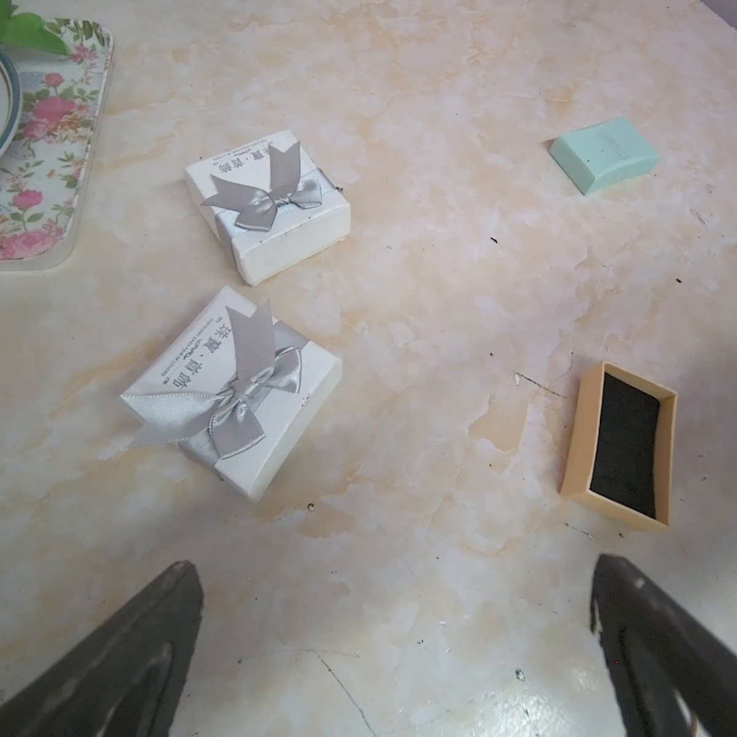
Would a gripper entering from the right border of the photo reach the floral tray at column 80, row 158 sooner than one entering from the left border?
no

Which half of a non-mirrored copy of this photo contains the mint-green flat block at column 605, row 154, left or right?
right

